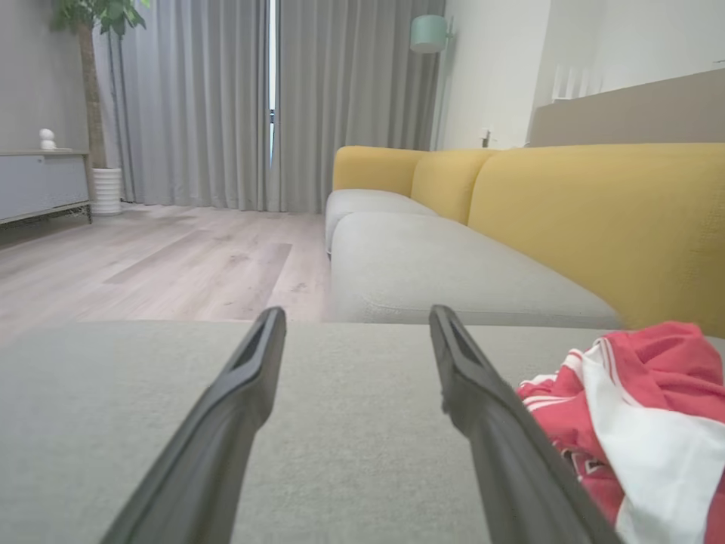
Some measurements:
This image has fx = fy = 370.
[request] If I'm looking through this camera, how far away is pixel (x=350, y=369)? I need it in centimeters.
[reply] I'd say 36.6cm.
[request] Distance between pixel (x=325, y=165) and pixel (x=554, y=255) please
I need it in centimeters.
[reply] roughly 287.2cm
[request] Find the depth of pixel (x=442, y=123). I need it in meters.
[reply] It's 3.216m away.
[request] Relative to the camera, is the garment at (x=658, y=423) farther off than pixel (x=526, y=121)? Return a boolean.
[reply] False
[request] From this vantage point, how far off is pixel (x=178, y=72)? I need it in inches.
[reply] Roughly 128.6in.
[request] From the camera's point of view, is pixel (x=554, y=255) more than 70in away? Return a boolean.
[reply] False
